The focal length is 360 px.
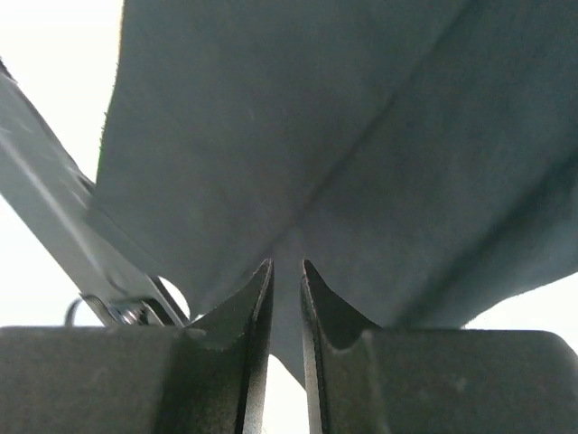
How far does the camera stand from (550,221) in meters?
0.144

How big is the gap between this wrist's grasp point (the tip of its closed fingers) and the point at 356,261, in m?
0.058

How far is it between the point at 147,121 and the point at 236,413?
0.183 meters

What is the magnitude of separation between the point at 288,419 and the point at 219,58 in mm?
316

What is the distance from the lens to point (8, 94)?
237mm

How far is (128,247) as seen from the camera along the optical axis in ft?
0.941

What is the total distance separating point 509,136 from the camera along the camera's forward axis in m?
0.135

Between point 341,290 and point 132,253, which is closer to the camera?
point 341,290

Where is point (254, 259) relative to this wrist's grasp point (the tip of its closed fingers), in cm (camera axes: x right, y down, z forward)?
(-2.2, 0.6, 8.4)

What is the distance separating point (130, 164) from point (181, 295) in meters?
0.121

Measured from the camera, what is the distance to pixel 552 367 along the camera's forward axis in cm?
3.2

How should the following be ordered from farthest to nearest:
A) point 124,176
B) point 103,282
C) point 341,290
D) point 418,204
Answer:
point 103,282 → point 124,176 → point 341,290 → point 418,204

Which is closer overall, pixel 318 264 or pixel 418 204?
pixel 418 204

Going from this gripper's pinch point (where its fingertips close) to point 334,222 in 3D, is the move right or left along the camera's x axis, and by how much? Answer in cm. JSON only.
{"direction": "right", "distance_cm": 2.6}

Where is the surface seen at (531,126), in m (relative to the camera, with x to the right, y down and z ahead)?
(0.090, -0.035, 0.130)

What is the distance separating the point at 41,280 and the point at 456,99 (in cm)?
45.2

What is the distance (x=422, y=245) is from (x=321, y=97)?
0.086 m

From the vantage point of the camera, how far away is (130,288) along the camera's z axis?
0.321 meters

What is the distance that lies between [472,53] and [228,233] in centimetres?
16.6

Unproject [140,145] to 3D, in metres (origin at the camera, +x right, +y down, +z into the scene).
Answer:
(-0.092, -0.047, 0.219)

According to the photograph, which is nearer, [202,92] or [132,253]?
[202,92]

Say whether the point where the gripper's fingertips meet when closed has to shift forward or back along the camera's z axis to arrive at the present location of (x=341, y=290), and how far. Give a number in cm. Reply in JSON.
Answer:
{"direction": "forward", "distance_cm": 5.5}

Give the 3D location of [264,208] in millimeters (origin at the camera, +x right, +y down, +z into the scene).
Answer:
(-15, -7, 208)

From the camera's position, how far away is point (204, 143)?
201mm

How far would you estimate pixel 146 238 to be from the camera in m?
0.273

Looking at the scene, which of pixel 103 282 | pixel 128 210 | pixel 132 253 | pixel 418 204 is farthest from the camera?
pixel 103 282

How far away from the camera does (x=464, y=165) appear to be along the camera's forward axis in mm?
147
